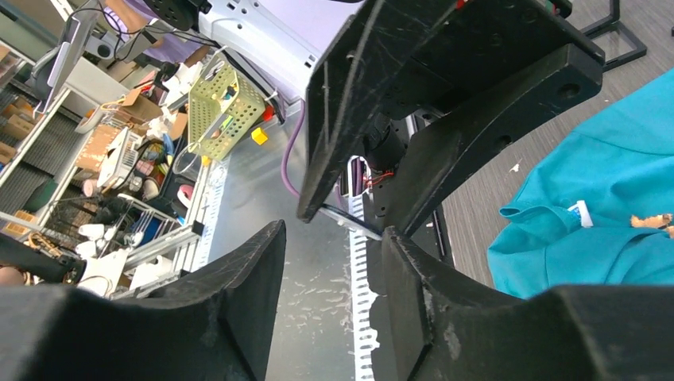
Looking at the spot at pixel (598, 87) and the spot at pixel (541, 228), the one further back is the spot at pixel (541, 228).
Checking the spot at pixel (239, 28) against the spot at pixel (528, 286), the farther from the camera turns out to be the spot at pixel (239, 28).
Comparing the spot at pixel (544, 268) and the spot at pixel (208, 166), the smaller distance from the camera belongs to the spot at pixel (544, 268).
The depth of the spot at pixel (61, 179) is 3.256m.
